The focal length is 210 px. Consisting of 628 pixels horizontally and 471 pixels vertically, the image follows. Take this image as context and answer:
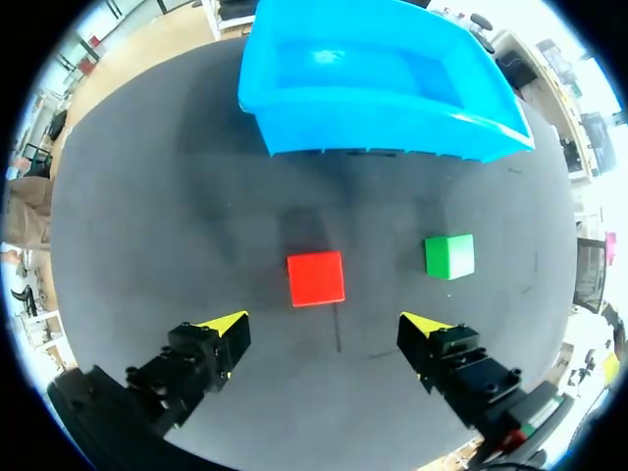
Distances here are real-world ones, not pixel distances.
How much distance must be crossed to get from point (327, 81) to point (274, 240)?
0.462 ft

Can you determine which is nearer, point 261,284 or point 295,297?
point 295,297

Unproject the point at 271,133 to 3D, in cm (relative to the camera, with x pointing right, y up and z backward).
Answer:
(-3.0, 6.2, -10.7)

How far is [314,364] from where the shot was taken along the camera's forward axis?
137mm

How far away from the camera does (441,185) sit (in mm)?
152

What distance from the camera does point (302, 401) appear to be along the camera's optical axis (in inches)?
5.33

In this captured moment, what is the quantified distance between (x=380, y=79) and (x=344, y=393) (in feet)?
0.932

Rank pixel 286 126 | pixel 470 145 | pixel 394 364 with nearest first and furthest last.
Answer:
pixel 286 126
pixel 470 145
pixel 394 364

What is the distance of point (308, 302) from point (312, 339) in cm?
4.4

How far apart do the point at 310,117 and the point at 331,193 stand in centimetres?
5.9

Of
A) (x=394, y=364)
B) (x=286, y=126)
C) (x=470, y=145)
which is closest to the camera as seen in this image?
(x=286, y=126)

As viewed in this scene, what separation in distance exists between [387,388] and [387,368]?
25 millimetres

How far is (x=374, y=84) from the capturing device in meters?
0.144

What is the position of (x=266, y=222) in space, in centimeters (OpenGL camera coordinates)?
(-3.8, 1.2, -13.6)

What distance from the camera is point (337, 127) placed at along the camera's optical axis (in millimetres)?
106

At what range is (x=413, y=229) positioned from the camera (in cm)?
14.9

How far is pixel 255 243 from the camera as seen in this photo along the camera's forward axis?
0.135 m

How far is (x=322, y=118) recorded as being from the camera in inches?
3.72

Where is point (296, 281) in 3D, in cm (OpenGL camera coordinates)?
(-1.5, -2.3, -11.2)

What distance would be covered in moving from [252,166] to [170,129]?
0.331 feet

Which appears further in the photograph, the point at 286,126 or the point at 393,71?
the point at 393,71

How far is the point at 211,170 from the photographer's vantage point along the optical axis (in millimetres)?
131

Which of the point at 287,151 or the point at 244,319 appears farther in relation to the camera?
the point at 287,151
